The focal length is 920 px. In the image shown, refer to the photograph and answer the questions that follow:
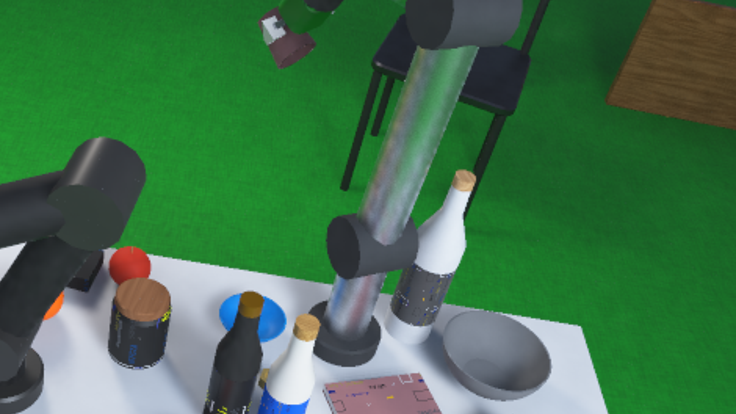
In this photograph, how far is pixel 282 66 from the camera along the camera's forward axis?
146.4cm

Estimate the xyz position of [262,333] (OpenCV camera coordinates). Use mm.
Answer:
(-160, 192, 1389)

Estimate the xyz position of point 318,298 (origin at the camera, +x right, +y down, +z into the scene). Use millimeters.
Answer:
(-80, 149, 1491)

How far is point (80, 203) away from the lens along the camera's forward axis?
94.7 cm

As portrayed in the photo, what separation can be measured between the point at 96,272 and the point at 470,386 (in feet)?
1.94

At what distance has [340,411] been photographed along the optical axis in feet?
4.24

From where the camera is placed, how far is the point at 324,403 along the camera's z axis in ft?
4.31

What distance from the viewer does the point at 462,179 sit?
1309 millimetres

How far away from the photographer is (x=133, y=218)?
2610 millimetres

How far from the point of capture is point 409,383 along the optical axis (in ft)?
4.50

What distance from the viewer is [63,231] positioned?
97.0 centimetres

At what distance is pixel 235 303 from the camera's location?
4.622 feet

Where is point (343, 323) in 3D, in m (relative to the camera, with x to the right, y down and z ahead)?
(-0.036, 0.172, 1.360)
